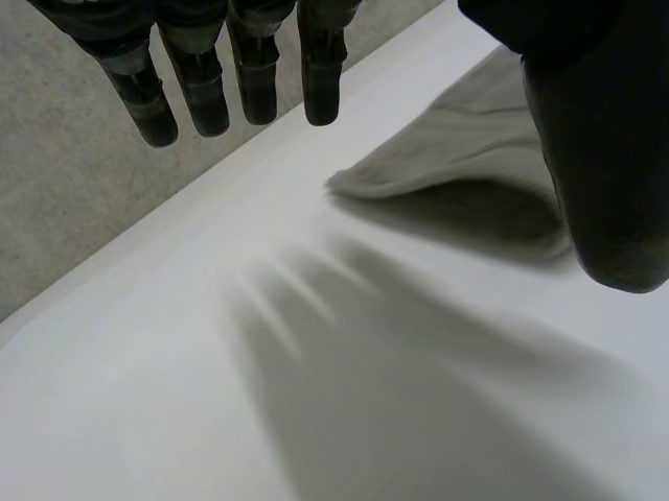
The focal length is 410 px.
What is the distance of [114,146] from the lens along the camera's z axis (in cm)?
57.0

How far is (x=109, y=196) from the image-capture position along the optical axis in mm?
585

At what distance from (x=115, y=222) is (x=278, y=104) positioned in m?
0.307

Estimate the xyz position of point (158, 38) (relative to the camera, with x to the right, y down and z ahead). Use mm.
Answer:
(-241, -294, 552)

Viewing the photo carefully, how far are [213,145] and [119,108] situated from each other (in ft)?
0.440

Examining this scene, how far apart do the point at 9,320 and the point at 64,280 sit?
0.276 feet

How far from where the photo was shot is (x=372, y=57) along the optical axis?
26.40 inches

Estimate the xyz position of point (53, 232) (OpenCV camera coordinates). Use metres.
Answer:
(-0.392, -0.030, 0.566)

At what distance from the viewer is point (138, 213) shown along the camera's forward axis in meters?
0.609

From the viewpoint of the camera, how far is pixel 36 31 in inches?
19.57

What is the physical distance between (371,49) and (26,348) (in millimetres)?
653

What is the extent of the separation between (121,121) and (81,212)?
14.0 centimetres

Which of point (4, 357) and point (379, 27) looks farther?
point (379, 27)

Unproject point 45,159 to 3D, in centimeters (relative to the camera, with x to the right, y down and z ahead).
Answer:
(-38.4, -12.6, 53.8)

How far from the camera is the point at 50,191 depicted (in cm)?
55.0

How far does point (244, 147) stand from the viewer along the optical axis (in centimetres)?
62.8

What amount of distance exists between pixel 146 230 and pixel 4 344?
0.671ft

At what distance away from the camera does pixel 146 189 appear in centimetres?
60.5

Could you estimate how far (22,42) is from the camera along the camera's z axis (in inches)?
19.43
